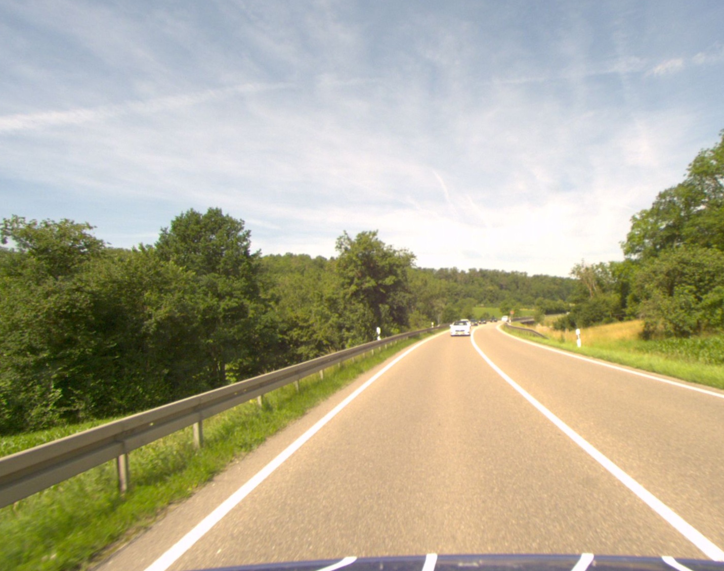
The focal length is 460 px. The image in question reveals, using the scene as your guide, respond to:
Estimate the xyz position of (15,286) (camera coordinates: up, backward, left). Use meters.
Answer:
(-0.22, -22.82, 14.68)

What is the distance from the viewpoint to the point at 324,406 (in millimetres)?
9297

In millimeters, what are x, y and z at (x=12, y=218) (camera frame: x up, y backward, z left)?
(2650, -22045, 14134)

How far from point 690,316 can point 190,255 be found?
160 feet

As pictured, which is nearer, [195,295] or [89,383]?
[89,383]

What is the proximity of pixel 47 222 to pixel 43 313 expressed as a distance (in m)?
4.75

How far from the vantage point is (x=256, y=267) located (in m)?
60.5

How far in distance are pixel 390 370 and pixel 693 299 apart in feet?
85.8

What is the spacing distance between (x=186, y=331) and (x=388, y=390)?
19.3 meters

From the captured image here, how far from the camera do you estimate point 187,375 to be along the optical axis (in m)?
28.1

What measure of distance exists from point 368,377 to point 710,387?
8824mm

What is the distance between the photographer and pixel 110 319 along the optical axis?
82.6 ft

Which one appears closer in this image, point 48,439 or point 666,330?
point 48,439

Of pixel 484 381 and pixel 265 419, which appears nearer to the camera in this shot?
pixel 265 419

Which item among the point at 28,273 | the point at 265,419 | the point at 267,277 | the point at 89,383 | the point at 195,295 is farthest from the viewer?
the point at 267,277

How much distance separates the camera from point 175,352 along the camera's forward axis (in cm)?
2711

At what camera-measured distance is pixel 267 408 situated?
8.51 meters

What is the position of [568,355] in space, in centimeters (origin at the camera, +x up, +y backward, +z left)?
(-299, -1845, -899)

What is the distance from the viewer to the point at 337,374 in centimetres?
1300

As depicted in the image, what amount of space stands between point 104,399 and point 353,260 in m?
16.0

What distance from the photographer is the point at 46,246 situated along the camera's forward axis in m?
21.7

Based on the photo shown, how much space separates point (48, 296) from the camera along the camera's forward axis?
871 inches

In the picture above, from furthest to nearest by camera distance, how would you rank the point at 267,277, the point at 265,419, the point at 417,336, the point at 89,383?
the point at 267,277, the point at 417,336, the point at 89,383, the point at 265,419
